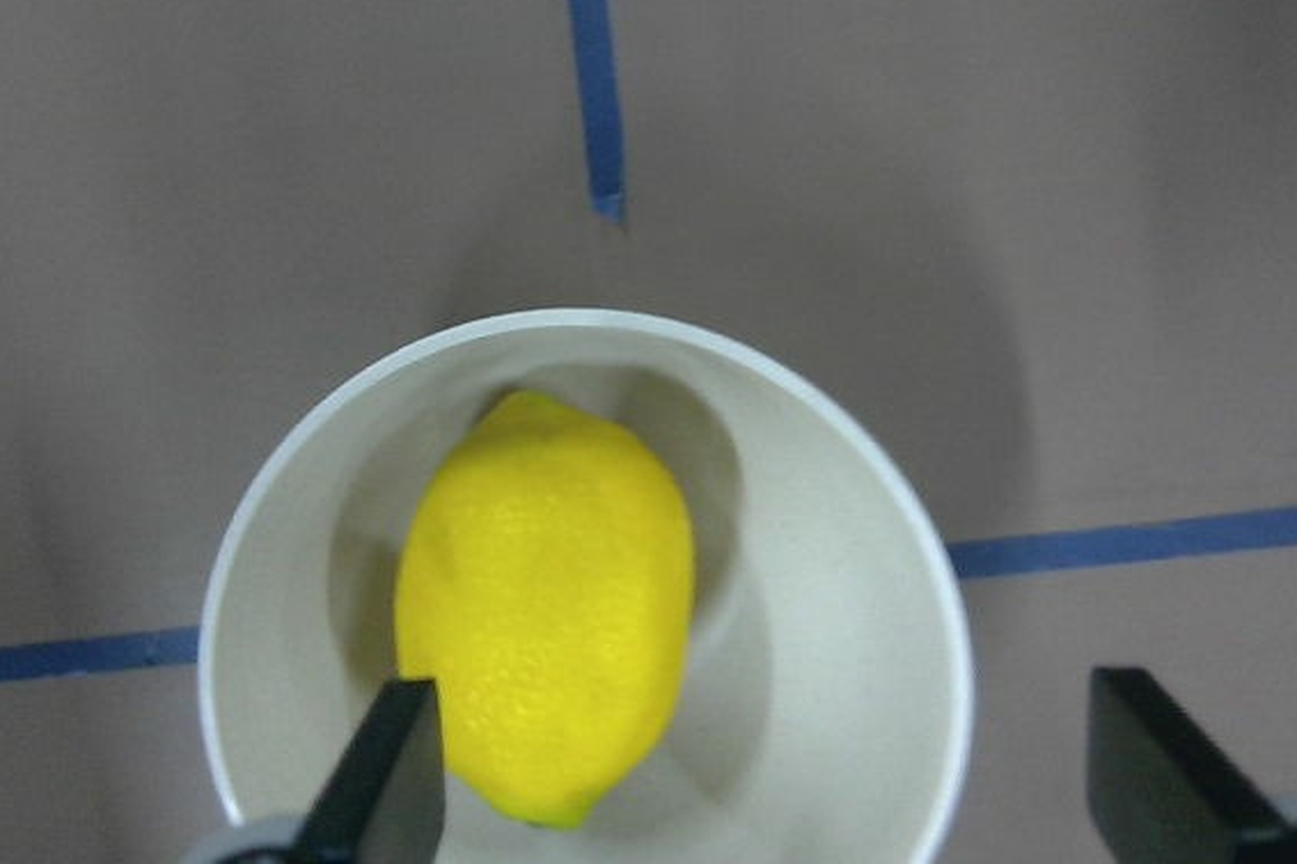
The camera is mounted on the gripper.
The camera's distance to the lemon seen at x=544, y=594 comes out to 22 cm.
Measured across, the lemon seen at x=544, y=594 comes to 6 cm.
